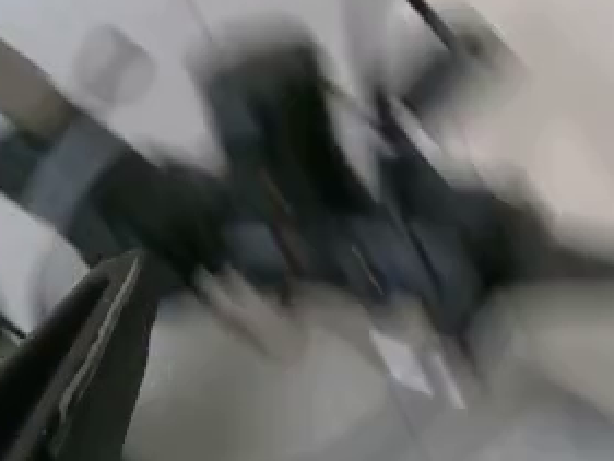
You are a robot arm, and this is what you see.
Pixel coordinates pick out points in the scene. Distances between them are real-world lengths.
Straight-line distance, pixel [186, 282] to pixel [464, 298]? About 14.0 cm.
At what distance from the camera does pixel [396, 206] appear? About 31.6 cm.
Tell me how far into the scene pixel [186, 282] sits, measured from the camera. About 35.7 cm.
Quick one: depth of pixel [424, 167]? About 31.3 cm.
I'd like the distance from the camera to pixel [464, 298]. About 28.9 cm.
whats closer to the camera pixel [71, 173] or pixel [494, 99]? Pixel [71, 173].
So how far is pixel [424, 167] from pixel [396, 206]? About 2.1 cm.
